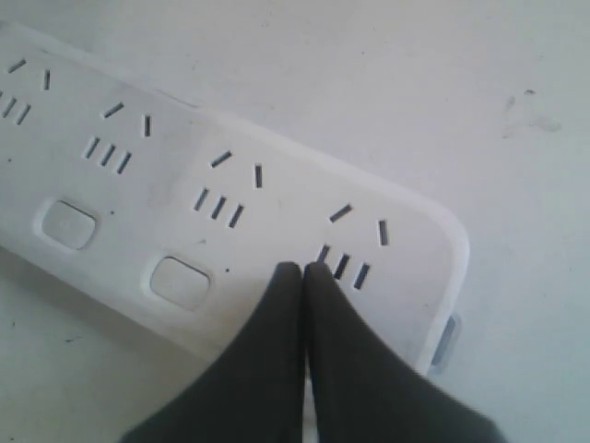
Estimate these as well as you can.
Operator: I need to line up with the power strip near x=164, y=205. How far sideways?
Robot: left by 1.5 inches
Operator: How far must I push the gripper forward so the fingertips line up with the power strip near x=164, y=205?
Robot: 1.1 inches
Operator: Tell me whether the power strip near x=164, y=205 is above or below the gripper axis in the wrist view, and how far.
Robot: up by 0.8 inches
